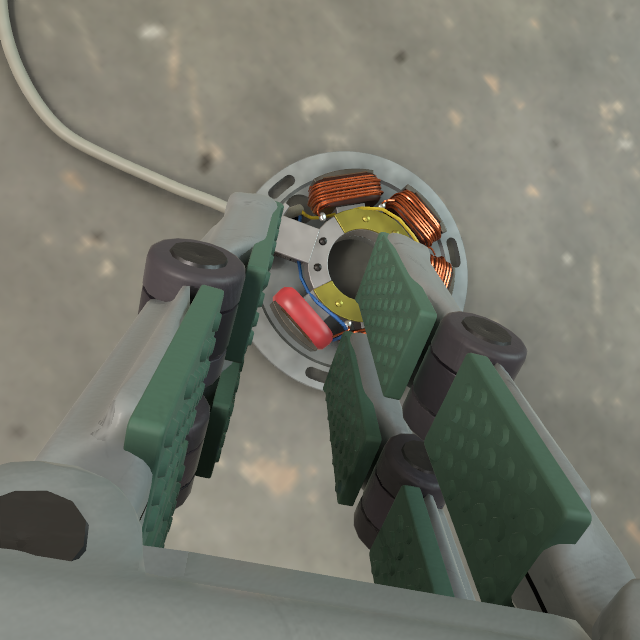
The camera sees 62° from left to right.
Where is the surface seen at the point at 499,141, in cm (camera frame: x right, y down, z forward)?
(10.4, -10.4, 30.8)

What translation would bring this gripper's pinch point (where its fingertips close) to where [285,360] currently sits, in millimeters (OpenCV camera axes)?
(-14, 17, 141)

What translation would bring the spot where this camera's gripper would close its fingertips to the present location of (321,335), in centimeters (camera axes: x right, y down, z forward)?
(0.4, 0.4, 12.2)

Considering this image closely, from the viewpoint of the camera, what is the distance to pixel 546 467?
64 mm

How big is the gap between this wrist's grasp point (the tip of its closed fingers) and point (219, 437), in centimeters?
3.4

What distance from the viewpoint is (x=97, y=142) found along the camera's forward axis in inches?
10.41

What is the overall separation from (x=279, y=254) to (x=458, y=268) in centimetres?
10.0

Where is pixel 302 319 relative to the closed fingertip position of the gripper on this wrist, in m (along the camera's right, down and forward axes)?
(-0.005, -0.004, 0.121)

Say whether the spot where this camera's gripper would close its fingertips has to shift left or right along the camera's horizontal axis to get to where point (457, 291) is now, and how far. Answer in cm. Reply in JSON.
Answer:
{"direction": "right", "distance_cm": 7.9}

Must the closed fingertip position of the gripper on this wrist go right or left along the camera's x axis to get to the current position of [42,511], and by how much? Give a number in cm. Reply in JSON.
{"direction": "left", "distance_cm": 1.6}

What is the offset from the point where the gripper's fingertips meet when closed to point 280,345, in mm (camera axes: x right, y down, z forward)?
(-17, 9, 141)

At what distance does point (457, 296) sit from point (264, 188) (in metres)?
0.119

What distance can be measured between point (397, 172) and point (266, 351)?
12.0 centimetres

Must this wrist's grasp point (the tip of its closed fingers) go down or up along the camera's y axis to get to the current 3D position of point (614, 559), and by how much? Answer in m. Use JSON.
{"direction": "down", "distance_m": 0.024}

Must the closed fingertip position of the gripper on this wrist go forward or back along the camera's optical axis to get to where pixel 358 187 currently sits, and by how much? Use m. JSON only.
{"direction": "forward", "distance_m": 0.132}

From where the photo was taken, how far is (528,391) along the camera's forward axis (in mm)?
300

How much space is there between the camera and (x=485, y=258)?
301 millimetres

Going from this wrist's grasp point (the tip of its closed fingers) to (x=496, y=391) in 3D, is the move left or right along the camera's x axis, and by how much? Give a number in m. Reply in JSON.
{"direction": "right", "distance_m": 0.029}

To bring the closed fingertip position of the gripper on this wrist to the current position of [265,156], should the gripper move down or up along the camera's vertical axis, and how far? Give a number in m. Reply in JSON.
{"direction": "up", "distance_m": 0.090}

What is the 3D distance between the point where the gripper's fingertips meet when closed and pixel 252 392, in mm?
148
